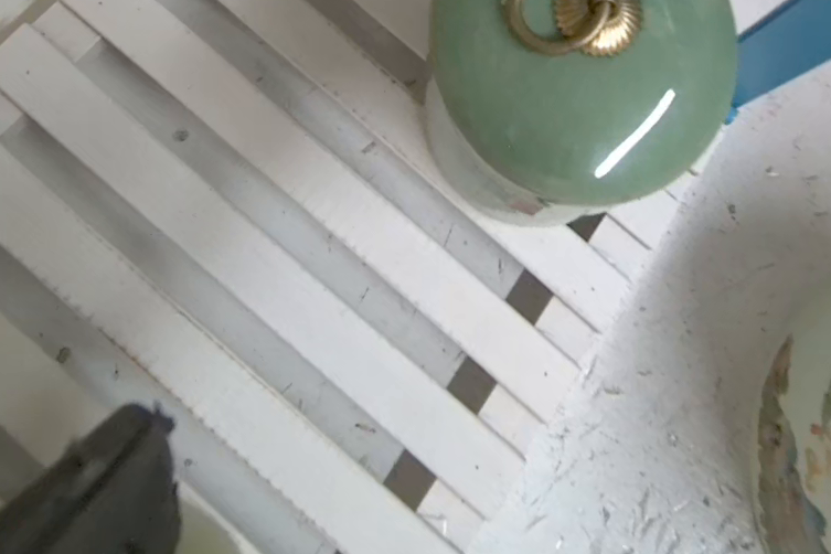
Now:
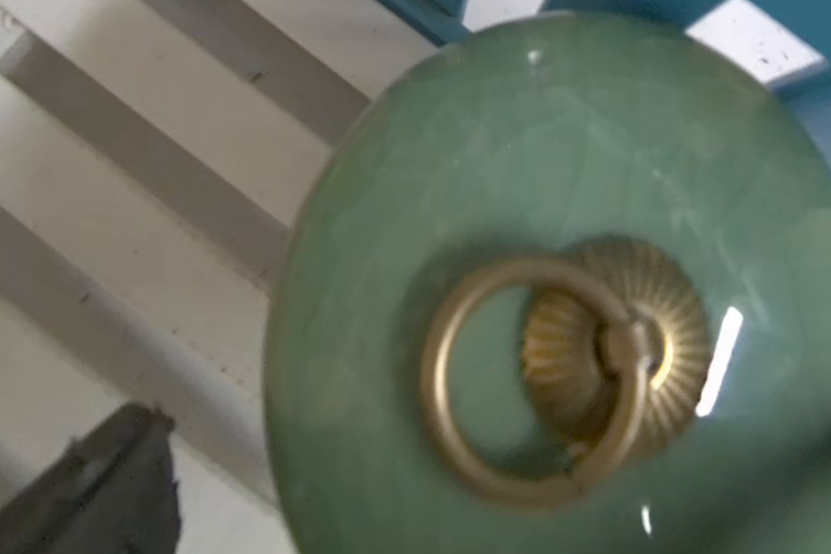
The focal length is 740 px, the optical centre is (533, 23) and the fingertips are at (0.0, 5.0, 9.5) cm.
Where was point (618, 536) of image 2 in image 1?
[588, 76]
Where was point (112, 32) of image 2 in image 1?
out of view
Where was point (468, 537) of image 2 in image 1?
[524, 68]
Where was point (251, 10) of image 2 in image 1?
out of view
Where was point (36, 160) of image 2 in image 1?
out of view
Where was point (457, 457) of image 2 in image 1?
[521, 33]
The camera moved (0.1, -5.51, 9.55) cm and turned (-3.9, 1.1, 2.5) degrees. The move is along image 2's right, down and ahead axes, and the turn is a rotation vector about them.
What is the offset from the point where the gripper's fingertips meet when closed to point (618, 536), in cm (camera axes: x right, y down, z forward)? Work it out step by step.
In image 1: (588, 76)
Lens distortion: small
With the camera's turn undone = (588, 76) rotated by (3.9, -1.1, -2.5) degrees = (575, 23)
Parallax in y = 23 - 536 = -513 px
Pixels from centre = 23 - 23 = 0 px
Depth = (focal length * move down - pixels from centre * move ahead) / parallax = (740 * (-5.51) - 0 * 9.55) / (-513) = (-4077.4 - 0) / (-513) = -4077.4 / (-513) = 7.9 cm
Right of the camera: about 0.9 cm
Down from the camera: about 5.2 cm
From the fingertips = (right, down, depth) - fingertips = (0.9, 5.2, 7.9) - (0.0, 5.0, 9.5) = (0.9, 0.2, -1.6) cm
If I closed now, would that point be between the fingertips? yes
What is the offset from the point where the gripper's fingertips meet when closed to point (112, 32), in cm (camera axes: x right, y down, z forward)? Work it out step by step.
In image 1: out of view, so can't triangulate
Depth: about 17.1 cm
Right of the camera = (x - centre x) * depth / focal length = (112 - 533) * 17.1 / 740 = -9.7 cm
Down from the camera = (y - centre y) * depth / focal length = (32 - 23) * 17.1 / 740 = 0.2 cm
From the fingertips = (right, down, depth) - fingertips = (-9.7, 0.2, 17.1) - (0.0, 5.0, 9.5) = (-9.7, -4.8, 7.6) cm
If I closed now, would that point be between the fingertips? no
